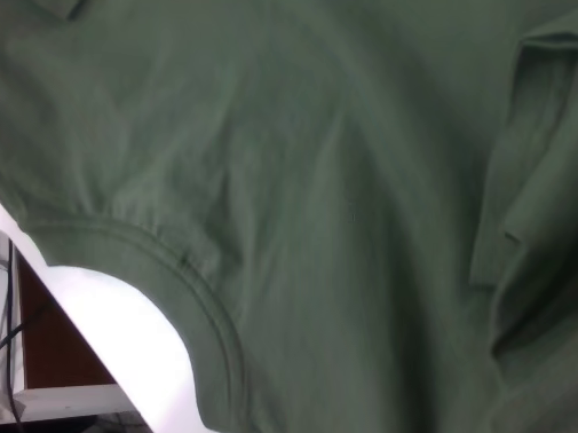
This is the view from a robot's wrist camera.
Along the camera's viewing axis, the surface at x=279, y=207 is 0.306m out.
Checking the surface at x=110, y=311 against the surface at x=441, y=93, the farther from the camera turns out to be the surface at x=110, y=311.
The distance between the lens and the surface at x=212, y=46 is 0.340m.
The estimated depth of the surface at x=180, y=407 from the camera is 0.325m.
The Euclidean distance from the surface at x=190, y=265 to the surface at x=197, y=135 measures 0.063m.
